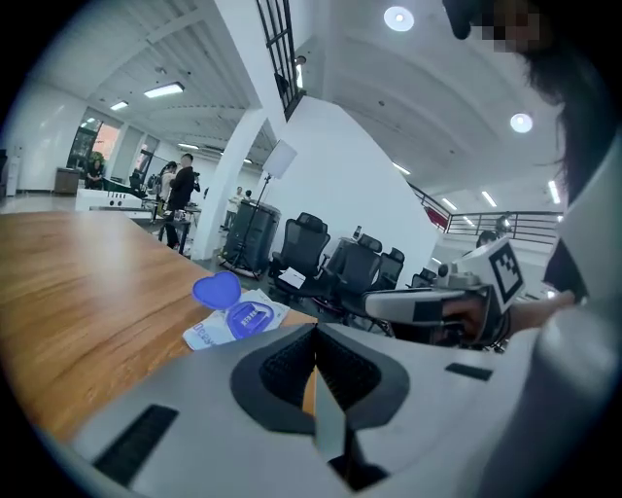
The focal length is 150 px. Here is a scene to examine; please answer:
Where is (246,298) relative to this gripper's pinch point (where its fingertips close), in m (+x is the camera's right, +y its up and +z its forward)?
(-0.158, -0.056, 0.191)

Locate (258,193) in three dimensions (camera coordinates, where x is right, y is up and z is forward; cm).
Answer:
(-104.7, 105.0, 255.5)

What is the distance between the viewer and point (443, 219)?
402.0 cm

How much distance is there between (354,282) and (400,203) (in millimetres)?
1977

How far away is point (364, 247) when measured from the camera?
187.7 centimetres

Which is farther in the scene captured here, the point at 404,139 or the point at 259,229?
the point at 404,139

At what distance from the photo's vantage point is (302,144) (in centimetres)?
245.3

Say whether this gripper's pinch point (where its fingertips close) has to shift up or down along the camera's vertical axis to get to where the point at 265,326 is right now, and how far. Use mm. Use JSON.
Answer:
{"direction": "down", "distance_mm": 97}

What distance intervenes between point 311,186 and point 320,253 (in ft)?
4.38

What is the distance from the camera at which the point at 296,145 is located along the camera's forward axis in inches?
96.70

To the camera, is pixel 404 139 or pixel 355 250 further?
pixel 404 139

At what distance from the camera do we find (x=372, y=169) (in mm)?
2533

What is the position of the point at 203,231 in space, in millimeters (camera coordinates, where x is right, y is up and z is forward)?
(-1560, 256, 1787)

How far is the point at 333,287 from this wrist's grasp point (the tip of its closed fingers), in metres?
1.59

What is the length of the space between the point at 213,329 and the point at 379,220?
2890 mm

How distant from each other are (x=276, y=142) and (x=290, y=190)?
1152 mm

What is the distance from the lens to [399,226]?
2.66 m

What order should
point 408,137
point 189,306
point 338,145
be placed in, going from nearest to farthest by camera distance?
point 189,306
point 338,145
point 408,137

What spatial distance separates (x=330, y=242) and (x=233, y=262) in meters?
1.62

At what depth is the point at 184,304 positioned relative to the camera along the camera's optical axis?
9.20 inches

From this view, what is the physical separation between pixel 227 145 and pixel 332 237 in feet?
7.30

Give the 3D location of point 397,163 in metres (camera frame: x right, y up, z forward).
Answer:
(3.831, 3.943, 5.713)

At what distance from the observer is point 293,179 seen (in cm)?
251.1

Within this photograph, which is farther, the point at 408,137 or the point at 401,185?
the point at 408,137

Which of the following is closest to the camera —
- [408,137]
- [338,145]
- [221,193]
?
[221,193]

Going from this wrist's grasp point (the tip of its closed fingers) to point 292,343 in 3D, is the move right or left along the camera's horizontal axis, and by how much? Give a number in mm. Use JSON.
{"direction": "left", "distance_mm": 20}

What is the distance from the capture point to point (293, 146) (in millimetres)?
2460
